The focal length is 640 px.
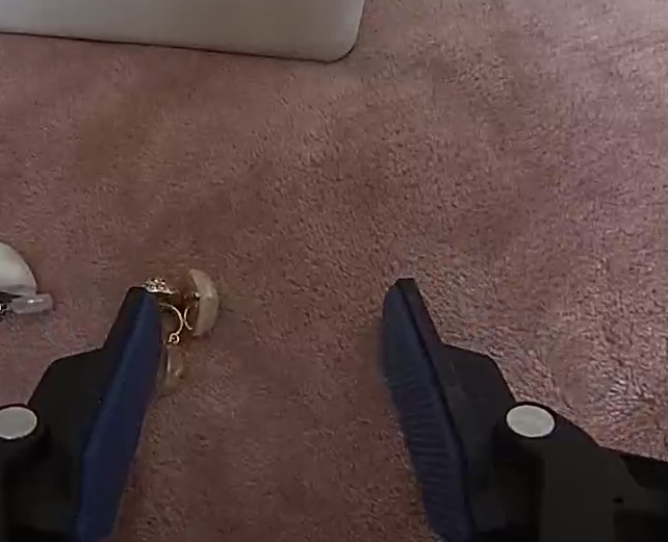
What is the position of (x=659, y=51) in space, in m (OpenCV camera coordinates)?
(0.107, -0.065, 0.180)

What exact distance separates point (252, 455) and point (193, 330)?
0.029 m

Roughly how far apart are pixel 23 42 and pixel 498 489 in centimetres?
17.5

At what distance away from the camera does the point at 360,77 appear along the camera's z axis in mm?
170

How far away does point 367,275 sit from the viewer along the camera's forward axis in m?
0.137

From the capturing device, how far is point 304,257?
0.139 metres

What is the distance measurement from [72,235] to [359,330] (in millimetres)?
68

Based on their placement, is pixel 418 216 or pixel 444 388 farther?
pixel 418 216

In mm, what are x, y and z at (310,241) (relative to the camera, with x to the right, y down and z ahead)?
(-5, -6, 141)

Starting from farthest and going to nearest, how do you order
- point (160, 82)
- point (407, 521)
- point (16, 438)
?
point (160, 82) → point (407, 521) → point (16, 438)

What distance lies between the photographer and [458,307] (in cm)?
13.2

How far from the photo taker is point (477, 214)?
0.477ft

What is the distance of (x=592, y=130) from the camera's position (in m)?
0.160

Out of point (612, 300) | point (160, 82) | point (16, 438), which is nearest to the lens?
point (16, 438)

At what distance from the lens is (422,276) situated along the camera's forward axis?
137mm

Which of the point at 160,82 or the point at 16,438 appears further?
the point at 160,82

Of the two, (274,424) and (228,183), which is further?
(228,183)

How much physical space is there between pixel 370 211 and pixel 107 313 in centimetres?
6.2

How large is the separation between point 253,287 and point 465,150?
6.4 centimetres

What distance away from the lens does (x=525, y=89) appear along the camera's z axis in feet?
0.550

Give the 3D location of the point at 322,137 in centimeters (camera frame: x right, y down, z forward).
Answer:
(-0.3, -3.3, 15.7)

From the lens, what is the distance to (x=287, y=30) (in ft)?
0.554

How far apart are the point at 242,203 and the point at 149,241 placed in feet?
0.076
